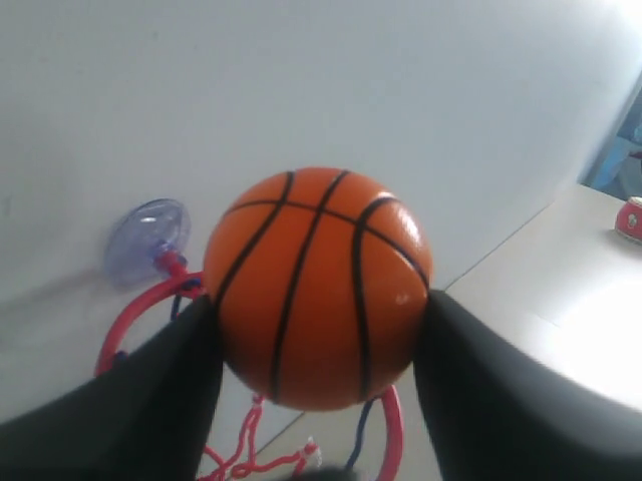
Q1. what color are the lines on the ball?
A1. the lines on it are black.

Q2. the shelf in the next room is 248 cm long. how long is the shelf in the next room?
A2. 248 cm

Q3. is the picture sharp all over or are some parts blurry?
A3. it's a bit soft overall, and the dark gripper parts near the bottom are quite blurry.

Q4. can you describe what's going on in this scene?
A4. a dark gripper is holding up a small toy basketball in front of a pale surface. behind it there's a reddish hoop with cord netting and a clear suction cup. a small red item sits off to the right on a light surface.

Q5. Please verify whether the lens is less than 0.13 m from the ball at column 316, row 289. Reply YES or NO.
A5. YES

